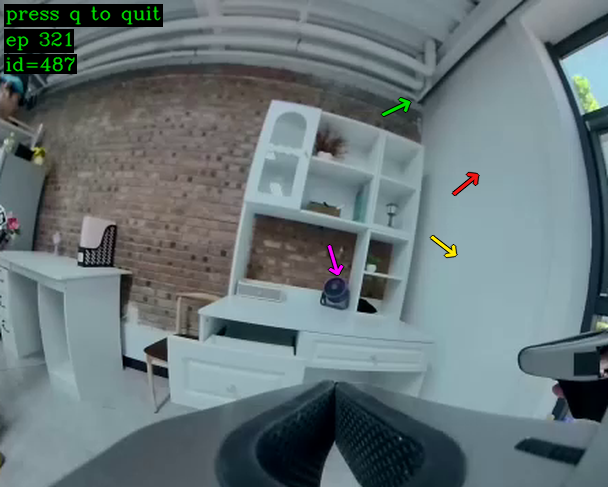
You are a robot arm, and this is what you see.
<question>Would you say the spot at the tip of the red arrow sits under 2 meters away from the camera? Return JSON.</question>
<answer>{"result": true}</answer>
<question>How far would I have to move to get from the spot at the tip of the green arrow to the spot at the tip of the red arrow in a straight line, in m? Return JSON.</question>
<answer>{"result_m": 1.10}</answer>
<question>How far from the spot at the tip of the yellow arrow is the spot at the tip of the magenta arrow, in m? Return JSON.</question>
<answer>{"result_m": 0.77}</answer>
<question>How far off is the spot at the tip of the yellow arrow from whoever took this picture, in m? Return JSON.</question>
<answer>{"result_m": 1.01}</answer>
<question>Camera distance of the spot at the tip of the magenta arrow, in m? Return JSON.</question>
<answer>{"result_m": 1.42}</answer>
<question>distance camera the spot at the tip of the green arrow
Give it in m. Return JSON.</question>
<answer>{"result_m": 1.60}</answer>
